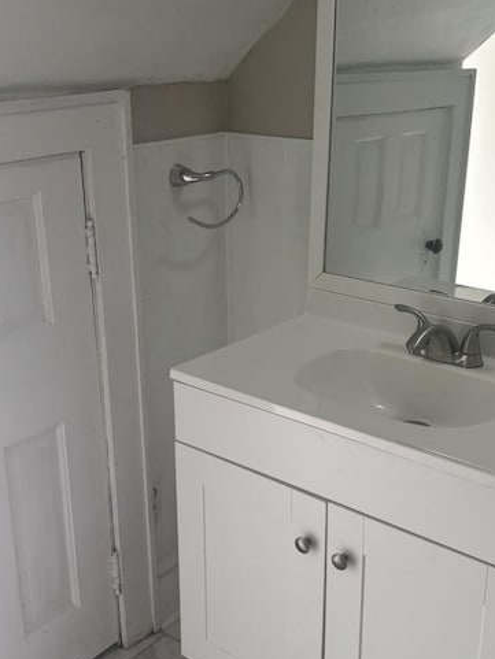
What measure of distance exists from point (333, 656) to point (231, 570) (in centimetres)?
27

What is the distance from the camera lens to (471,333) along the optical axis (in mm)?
1685

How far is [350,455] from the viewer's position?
1478 mm

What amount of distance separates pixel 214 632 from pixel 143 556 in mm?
342

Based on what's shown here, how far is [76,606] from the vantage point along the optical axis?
2001mm

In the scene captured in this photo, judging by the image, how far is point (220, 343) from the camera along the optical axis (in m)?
2.26

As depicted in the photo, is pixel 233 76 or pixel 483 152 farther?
pixel 233 76

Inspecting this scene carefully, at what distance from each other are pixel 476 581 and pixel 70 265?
99 centimetres

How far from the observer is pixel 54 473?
189 cm

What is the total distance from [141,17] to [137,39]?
0.07 meters

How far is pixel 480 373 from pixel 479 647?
508mm

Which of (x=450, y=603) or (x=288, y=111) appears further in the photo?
(x=288, y=111)

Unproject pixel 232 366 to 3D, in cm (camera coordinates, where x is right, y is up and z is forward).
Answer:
(-3, -7, 171)

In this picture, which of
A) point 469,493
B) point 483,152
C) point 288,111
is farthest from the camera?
point 288,111

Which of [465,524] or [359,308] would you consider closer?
[465,524]

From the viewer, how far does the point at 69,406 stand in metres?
1.88

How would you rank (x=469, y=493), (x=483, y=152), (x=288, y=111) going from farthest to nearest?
(x=288, y=111)
(x=483, y=152)
(x=469, y=493)

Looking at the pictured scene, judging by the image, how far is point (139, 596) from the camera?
84.1 inches

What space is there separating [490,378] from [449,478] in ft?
1.14

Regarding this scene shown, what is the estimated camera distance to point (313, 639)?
5.40 feet

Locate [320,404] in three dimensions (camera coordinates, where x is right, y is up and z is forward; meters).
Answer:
(0.13, -0.13, 1.54)

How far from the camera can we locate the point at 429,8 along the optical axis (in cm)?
171

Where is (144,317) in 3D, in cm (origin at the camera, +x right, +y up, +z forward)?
(-24, 3, 202)
